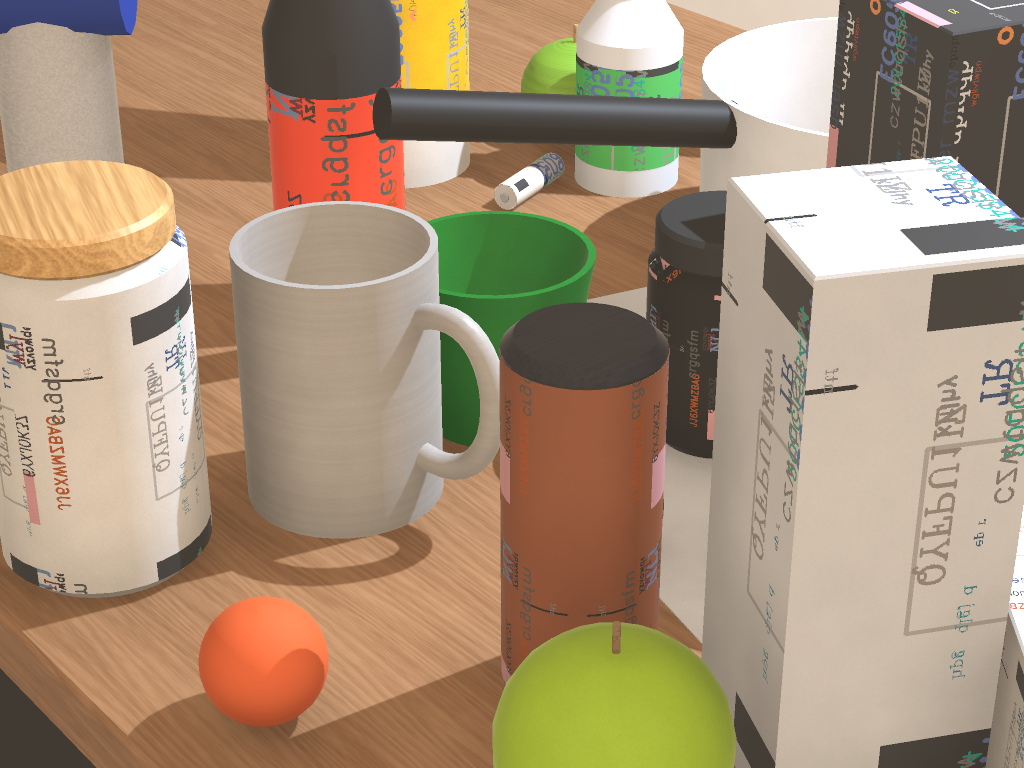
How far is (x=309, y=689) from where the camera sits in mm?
643

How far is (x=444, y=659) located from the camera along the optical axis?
0.690 m

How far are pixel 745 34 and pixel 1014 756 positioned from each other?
0.479 metres

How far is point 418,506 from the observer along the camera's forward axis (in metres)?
0.767

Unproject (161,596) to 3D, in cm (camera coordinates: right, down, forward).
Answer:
(-12.9, 7.8, 72.4)

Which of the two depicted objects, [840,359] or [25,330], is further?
[25,330]

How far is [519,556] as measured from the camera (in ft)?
2.082

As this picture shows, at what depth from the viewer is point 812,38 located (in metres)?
1.001

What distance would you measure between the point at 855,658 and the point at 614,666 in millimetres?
72

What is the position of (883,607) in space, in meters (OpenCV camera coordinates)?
(0.109, 0.065, 0.578)

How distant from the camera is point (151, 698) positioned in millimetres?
671

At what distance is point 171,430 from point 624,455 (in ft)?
0.596

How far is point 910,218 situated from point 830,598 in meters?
0.112

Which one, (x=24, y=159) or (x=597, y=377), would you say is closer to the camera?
(x=597, y=377)

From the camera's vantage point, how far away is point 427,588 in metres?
0.728

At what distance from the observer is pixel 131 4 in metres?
0.778

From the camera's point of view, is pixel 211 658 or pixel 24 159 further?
pixel 24 159
